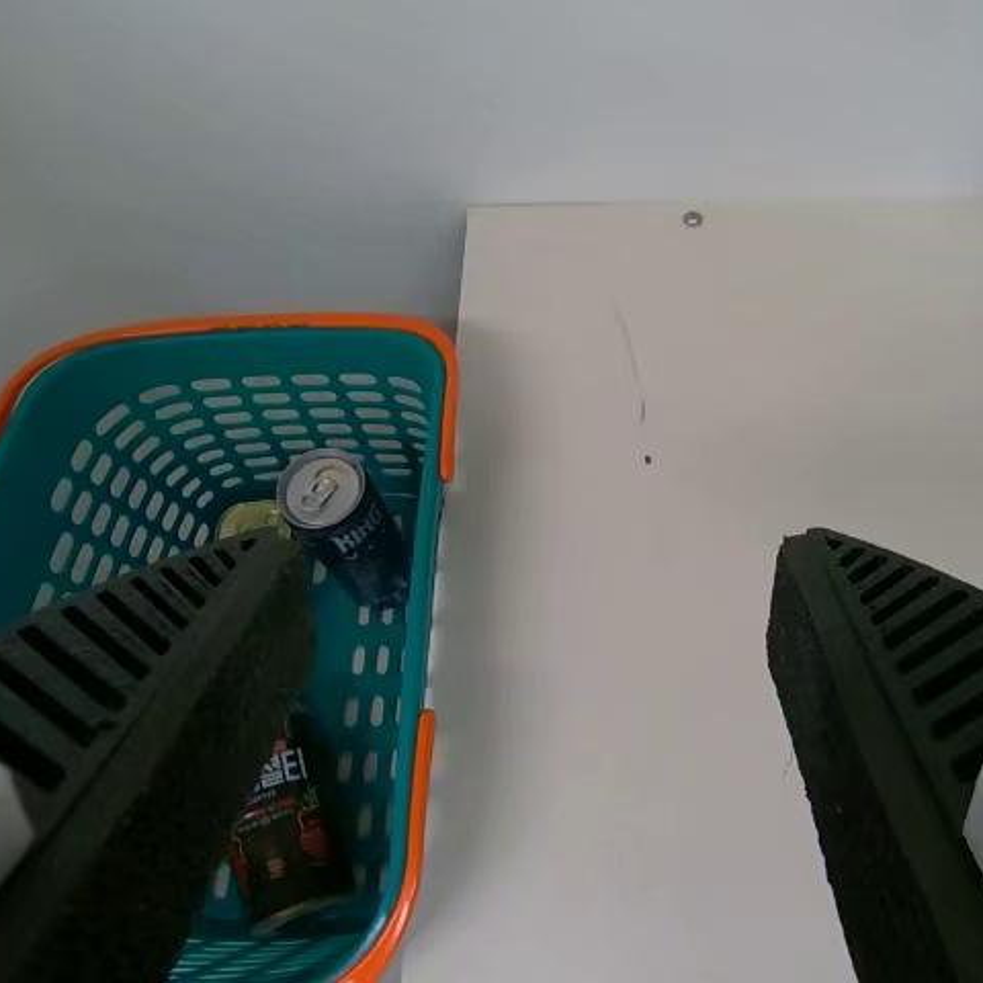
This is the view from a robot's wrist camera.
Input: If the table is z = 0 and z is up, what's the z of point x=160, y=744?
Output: 364 mm.
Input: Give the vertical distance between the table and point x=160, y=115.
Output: 89 mm.
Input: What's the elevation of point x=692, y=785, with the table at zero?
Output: 0 mm.
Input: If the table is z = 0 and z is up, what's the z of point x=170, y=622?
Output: 353 mm.
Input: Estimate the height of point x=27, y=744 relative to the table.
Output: 368 mm.
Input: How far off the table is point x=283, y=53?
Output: 128 mm.
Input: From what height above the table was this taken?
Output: 444 mm.
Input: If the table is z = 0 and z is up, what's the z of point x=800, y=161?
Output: 34 mm.
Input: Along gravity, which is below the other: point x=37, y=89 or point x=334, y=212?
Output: Point x=334, y=212.
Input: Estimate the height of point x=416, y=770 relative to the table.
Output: 67 mm.
